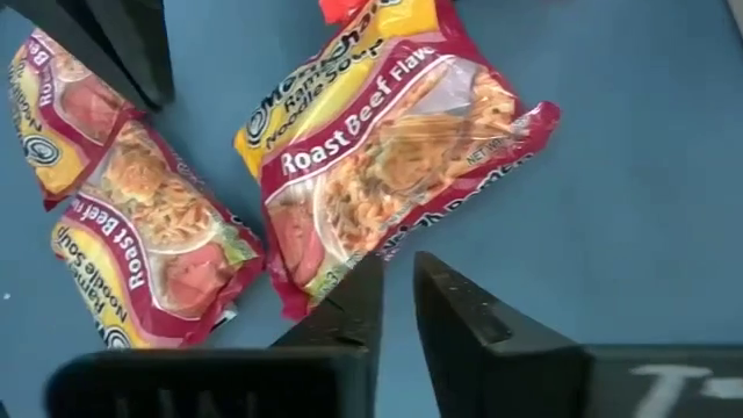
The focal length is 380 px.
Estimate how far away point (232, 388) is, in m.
0.04
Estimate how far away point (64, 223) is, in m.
0.21
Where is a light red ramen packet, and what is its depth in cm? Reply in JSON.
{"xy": [390, 128], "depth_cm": 15.5}
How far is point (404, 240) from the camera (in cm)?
18.9
